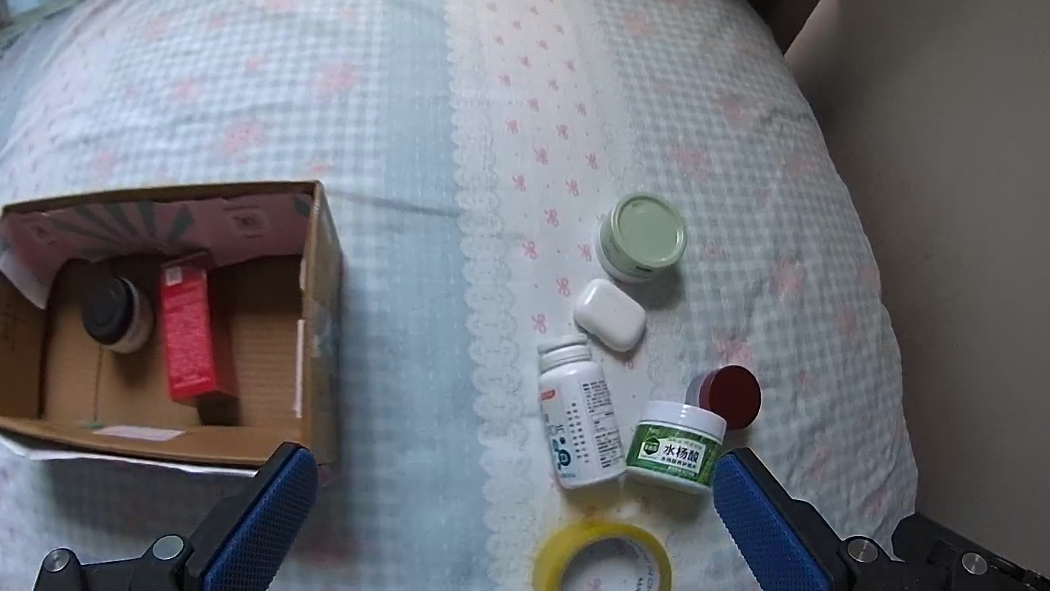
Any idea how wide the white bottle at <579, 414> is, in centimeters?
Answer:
approximately 5 cm
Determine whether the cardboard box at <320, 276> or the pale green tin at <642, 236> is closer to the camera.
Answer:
the cardboard box
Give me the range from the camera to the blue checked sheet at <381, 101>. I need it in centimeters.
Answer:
approximately 39 cm
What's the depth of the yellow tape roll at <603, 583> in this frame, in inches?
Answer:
approximately 12 in
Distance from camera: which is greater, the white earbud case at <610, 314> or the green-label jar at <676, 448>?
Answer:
the white earbud case
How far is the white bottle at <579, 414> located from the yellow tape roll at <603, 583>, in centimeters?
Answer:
approximately 14 cm
